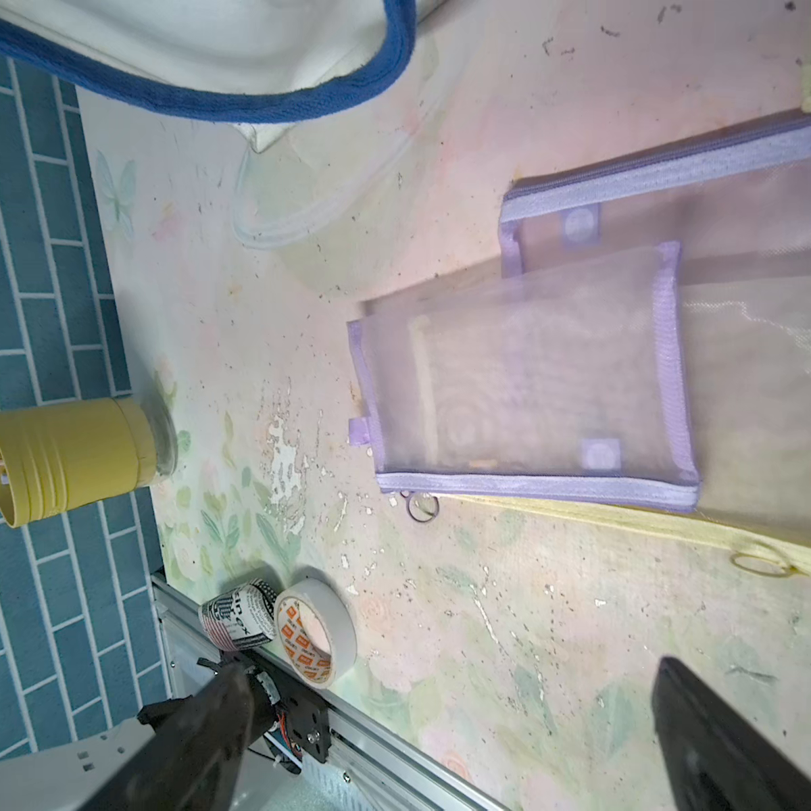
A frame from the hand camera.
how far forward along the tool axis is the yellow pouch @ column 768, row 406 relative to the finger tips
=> About 12.2 cm.
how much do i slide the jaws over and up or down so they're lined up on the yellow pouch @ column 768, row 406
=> 14.4 cm right and 0.3 cm up.
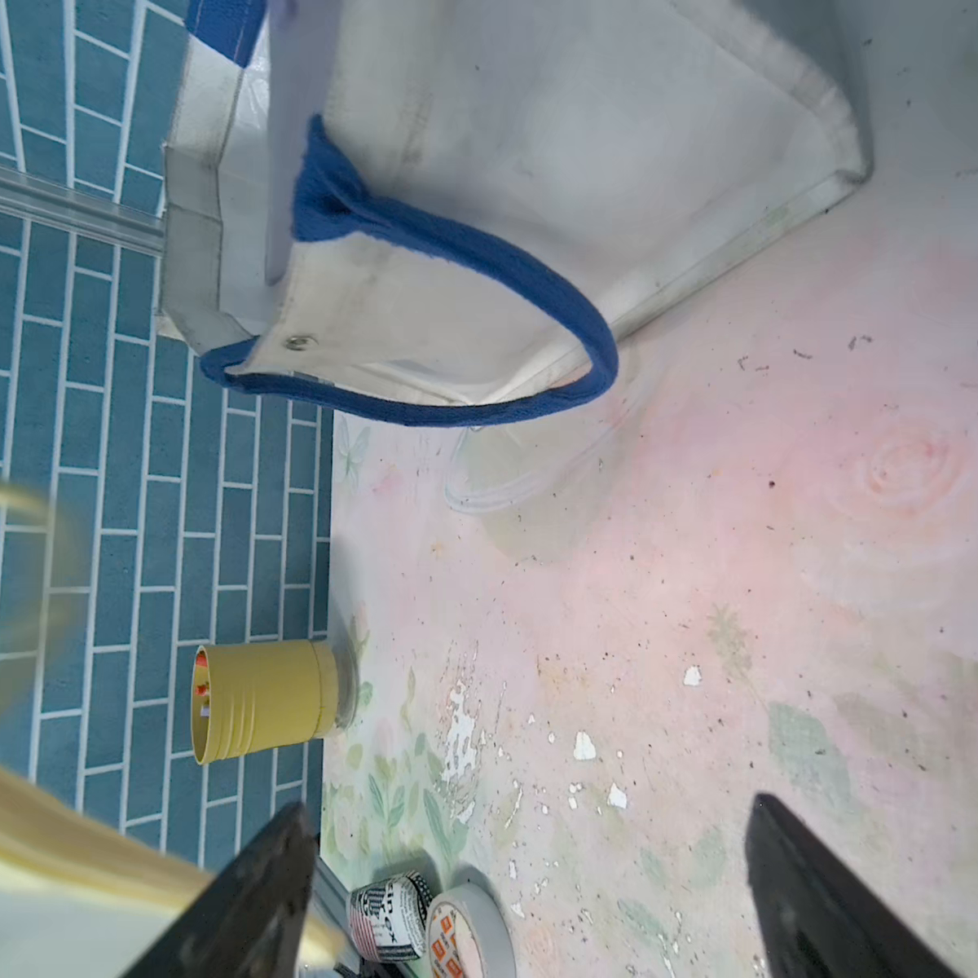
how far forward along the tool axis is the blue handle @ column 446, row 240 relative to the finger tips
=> About 13.7 cm.
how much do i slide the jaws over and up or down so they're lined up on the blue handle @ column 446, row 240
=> 2.4 cm left and 8.0 cm up.
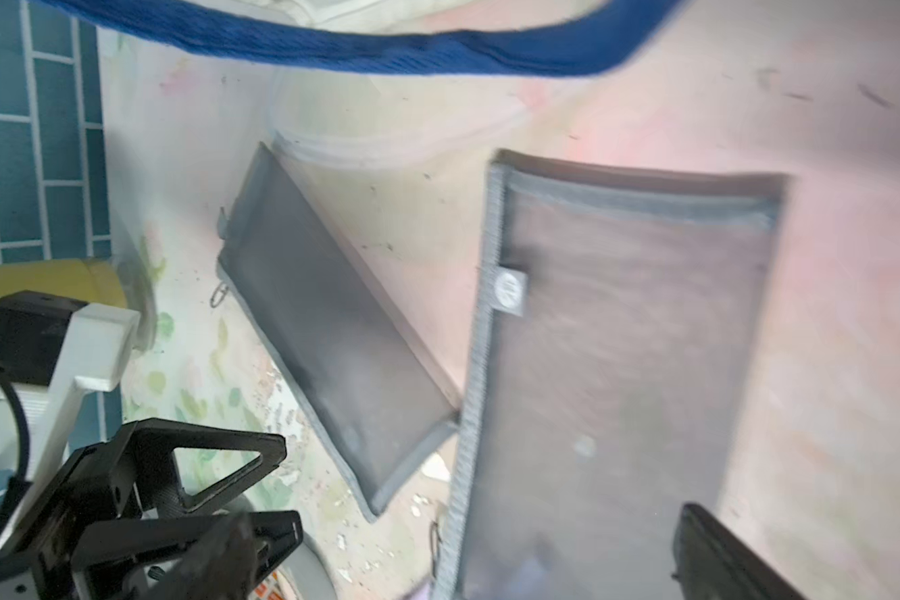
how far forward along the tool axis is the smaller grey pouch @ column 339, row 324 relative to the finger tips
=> About 19.6 cm.
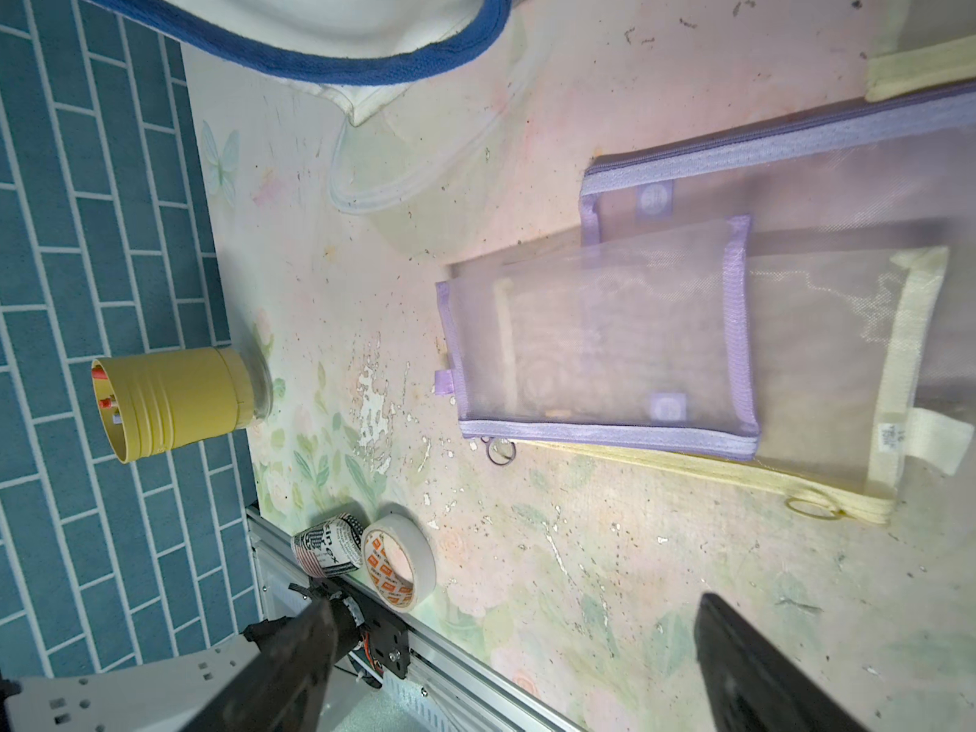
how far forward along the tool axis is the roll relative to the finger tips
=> About 27.7 cm.
